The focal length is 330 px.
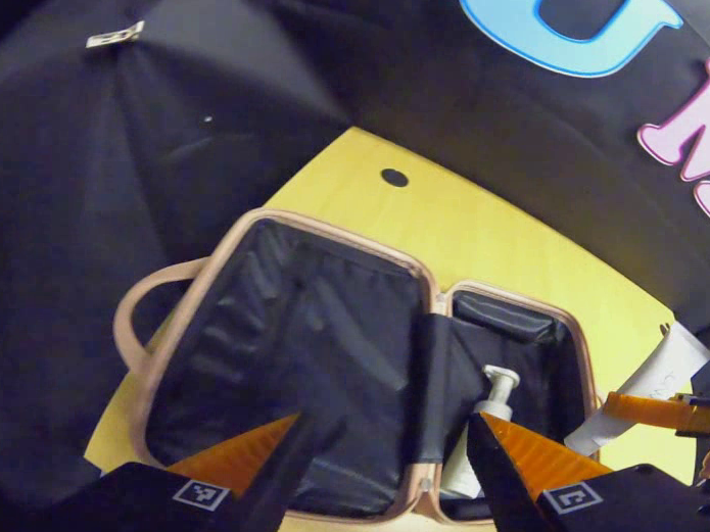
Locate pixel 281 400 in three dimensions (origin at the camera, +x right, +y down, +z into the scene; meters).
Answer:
(-0.071, 0.138, 0.275)

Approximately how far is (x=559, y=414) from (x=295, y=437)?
389 mm

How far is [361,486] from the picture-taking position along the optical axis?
22.9cm

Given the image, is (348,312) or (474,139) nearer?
(348,312)

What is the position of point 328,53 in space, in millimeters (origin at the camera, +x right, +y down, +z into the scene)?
(-69, -456, 504)

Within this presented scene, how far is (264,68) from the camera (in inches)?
19.76

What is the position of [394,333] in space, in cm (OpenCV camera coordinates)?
(4.2, 8.4, 35.4)

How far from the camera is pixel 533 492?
65mm

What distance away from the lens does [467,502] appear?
8.83 inches

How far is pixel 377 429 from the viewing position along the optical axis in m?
0.27

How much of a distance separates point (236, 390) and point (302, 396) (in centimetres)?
6.3

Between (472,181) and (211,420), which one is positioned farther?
(472,181)

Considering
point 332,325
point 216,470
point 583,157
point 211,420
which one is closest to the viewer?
point 216,470

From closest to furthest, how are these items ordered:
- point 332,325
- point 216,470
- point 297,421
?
point 216,470 < point 297,421 < point 332,325

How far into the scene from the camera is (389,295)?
385 mm

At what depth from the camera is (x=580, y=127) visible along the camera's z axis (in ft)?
1.48

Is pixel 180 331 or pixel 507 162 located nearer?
pixel 180 331

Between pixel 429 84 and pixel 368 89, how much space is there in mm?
124

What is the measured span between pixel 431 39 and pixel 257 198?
0.53 metres

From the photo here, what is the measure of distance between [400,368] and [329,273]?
14.7 cm

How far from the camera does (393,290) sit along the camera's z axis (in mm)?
391

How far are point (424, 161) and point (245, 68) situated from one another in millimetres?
439

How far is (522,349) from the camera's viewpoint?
41.0cm
